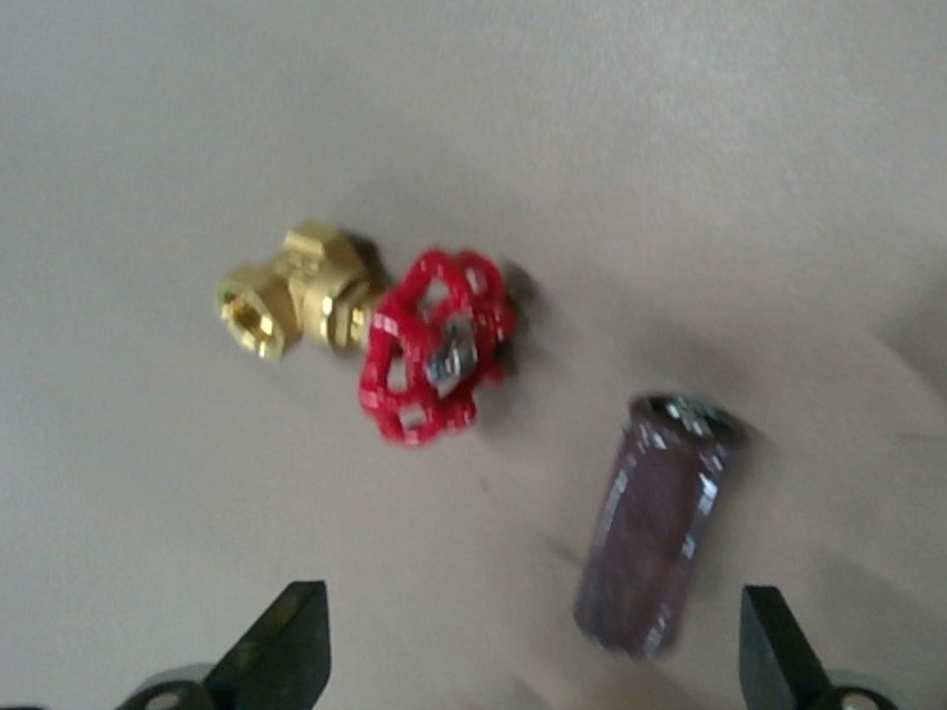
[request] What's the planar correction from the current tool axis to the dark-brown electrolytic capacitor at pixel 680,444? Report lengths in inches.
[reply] Right: 1.3 in / up: 1.5 in.
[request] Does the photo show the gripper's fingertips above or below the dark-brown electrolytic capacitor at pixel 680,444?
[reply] Below.
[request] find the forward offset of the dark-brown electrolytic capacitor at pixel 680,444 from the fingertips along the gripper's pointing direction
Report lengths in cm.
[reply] 1.2 cm.
